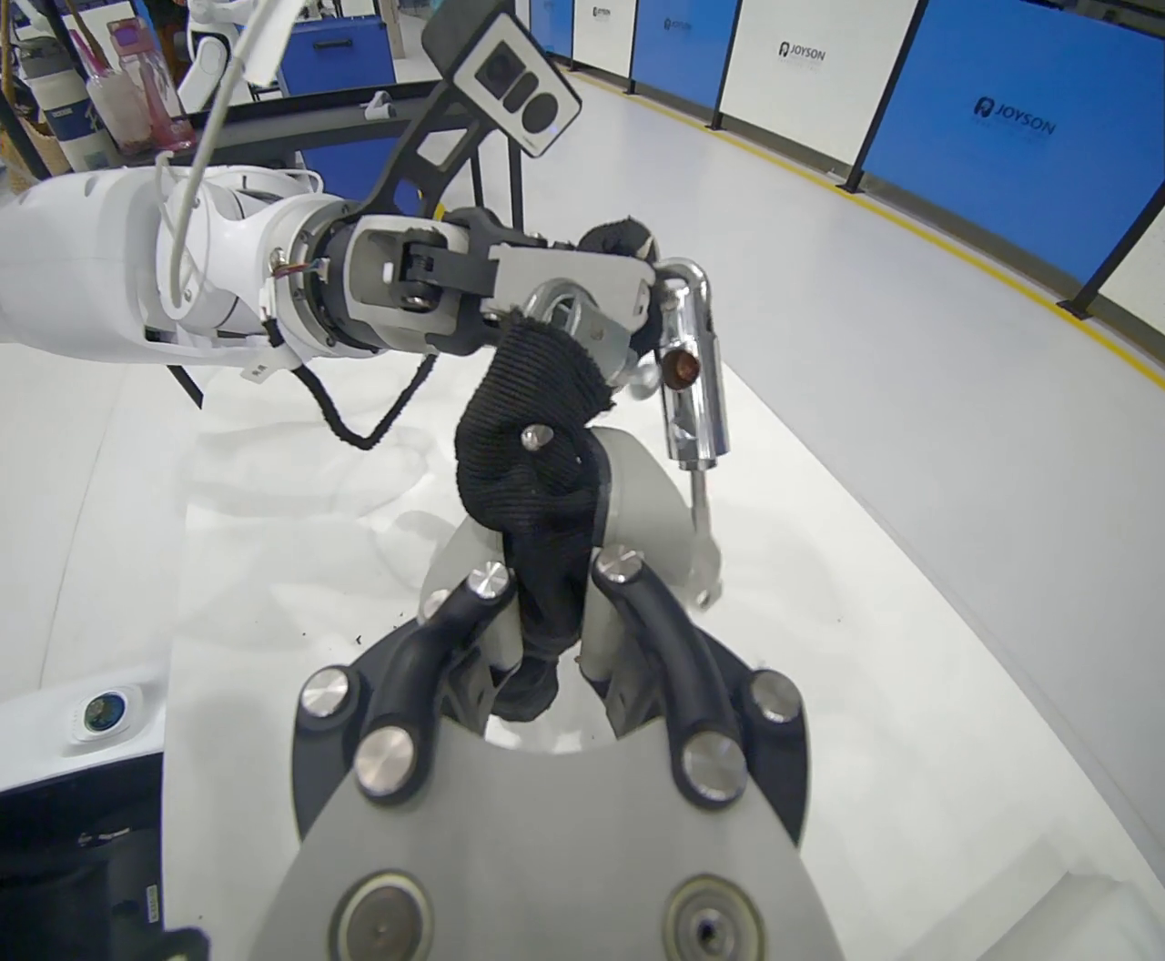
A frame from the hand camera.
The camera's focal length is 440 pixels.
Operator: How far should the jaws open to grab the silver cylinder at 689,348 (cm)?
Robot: 1.7 cm.
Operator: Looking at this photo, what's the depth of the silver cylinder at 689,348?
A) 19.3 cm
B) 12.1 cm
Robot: B
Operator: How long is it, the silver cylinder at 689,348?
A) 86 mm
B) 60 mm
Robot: B
